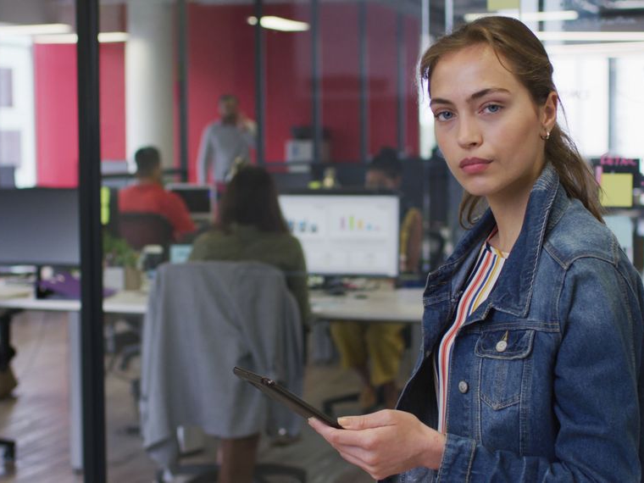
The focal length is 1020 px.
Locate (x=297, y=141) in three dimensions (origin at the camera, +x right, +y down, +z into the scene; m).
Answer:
(-0.13, -0.52, 5.32)

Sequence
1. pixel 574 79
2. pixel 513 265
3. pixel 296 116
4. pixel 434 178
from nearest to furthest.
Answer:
pixel 513 265
pixel 574 79
pixel 434 178
pixel 296 116

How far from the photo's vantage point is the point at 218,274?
3737mm

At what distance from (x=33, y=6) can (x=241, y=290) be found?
6890 mm

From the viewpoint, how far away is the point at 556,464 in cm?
113

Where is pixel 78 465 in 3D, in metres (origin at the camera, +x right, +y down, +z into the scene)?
(-1.10, 1.01, 4.60)

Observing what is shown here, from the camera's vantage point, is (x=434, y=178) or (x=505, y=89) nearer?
(x=505, y=89)

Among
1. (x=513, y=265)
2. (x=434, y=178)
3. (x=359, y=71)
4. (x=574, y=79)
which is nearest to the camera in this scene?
(x=513, y=265)

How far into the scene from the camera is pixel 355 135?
5357 mm

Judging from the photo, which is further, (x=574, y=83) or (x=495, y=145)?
(x=574, y=83)

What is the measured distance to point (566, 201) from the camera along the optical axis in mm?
1212

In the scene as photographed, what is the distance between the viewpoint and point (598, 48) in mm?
2919

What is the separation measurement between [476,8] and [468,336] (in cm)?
207

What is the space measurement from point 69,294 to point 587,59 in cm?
271

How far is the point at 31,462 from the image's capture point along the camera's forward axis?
482 centimetres

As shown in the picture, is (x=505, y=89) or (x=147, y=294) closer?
(x=505, y=89)

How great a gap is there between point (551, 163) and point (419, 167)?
254 cm

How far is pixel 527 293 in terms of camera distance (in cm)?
116

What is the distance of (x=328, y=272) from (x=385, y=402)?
1.67 feet

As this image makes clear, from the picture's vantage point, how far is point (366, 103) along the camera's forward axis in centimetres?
756

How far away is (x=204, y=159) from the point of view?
12.7ft

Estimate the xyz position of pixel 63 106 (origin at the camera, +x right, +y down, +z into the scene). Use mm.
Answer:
(-2976, -1554, 11739)

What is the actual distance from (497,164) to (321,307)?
2487mm
